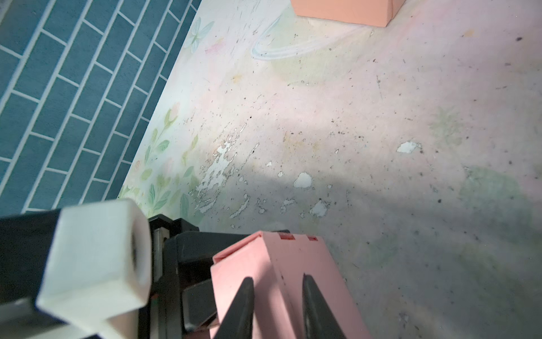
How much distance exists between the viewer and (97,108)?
1.544ft

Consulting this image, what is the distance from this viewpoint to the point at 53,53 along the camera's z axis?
0.400 m

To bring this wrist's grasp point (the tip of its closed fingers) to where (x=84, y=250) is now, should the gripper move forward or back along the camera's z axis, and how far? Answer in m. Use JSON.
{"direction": "back", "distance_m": 0.037}

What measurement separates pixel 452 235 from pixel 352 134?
0.113m

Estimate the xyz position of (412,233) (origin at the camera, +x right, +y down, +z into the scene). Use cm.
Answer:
(10.9, 4.2, 15.3)

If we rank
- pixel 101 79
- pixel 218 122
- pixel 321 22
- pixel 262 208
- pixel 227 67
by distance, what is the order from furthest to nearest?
pixel 101 79 > pixel 227 67 > pixel 218 122 > pixel 321 22 > pixel 262 208

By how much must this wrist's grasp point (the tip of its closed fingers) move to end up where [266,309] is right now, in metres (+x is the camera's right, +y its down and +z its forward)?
(-0.003, 0.007, -0.004)

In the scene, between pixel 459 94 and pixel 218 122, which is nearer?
pixel 459 94

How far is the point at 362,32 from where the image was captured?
0.226 m

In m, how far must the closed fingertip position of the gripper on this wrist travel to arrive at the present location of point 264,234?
0.025

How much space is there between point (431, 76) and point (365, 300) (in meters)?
0.194

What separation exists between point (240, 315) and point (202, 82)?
430 mm

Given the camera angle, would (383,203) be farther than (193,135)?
No

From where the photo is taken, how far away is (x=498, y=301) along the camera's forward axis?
0.121 meters

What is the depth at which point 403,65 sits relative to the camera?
0.624ft

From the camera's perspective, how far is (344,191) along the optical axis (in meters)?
0.189

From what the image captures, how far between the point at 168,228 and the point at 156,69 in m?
0.565

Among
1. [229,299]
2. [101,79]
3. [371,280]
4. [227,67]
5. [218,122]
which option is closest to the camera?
[229,299]

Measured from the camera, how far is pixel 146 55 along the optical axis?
51.9cm

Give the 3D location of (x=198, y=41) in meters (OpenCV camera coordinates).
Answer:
(-0.191, -0.313, 0.471)

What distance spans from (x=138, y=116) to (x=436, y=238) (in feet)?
2.211

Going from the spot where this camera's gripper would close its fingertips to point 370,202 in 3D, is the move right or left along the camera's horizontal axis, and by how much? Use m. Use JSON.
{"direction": "right", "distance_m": 0.088}

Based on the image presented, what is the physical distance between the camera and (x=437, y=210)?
0.486 ft

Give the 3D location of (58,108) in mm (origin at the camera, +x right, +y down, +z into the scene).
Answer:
(-482, -143, 424)

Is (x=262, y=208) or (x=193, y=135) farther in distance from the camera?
(x=193, y=135)

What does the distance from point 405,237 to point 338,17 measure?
252 millimetres

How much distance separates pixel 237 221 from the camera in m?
0.253
